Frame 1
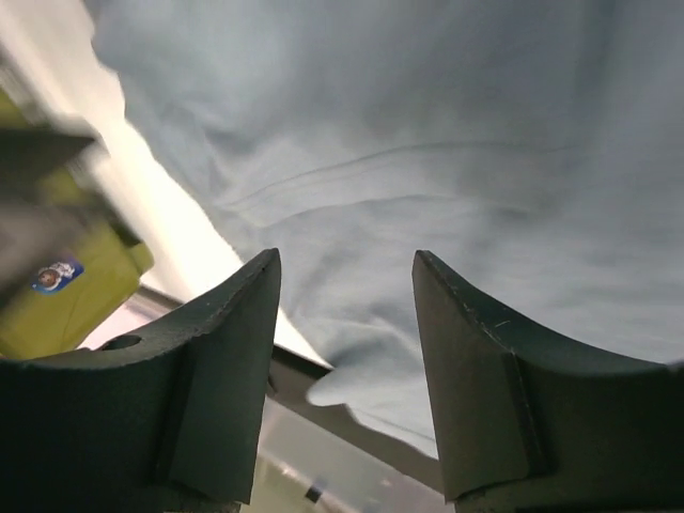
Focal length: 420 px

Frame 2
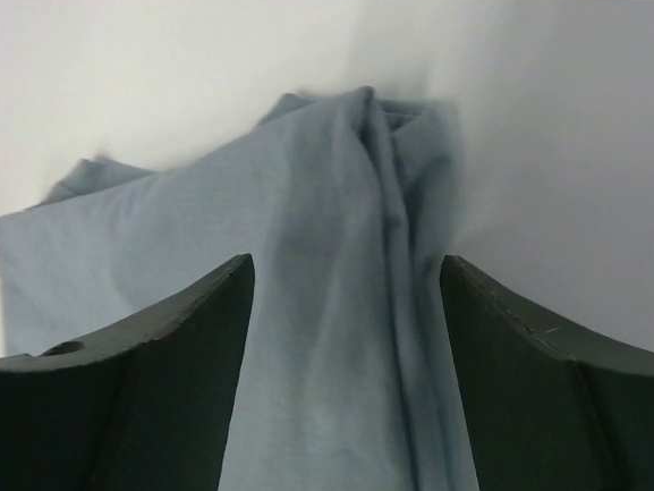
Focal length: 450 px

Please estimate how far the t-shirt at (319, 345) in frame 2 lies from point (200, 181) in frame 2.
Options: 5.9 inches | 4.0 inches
4.0 inches
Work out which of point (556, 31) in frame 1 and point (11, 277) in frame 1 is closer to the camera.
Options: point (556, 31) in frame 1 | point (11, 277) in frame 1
point (556, 31) in frame 1
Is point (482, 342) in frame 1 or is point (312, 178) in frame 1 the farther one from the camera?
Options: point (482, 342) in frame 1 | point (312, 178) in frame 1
point (312, 178) in frame 1
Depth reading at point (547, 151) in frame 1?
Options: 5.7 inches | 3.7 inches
5.7 inches
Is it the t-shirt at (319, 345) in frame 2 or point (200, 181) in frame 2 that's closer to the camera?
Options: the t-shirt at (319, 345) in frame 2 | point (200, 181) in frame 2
the t-shirt at (319, 345) in frame 2
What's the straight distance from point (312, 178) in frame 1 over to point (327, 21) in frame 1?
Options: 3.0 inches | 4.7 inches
3.0 inches
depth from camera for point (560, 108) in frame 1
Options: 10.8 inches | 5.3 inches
5.3 inches
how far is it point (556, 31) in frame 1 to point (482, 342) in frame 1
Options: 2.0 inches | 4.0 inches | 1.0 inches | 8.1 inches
4.0 inches
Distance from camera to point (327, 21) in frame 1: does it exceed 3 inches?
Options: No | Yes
Yes
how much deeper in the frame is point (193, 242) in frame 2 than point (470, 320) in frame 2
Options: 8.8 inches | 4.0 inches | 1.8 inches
4.0 inches
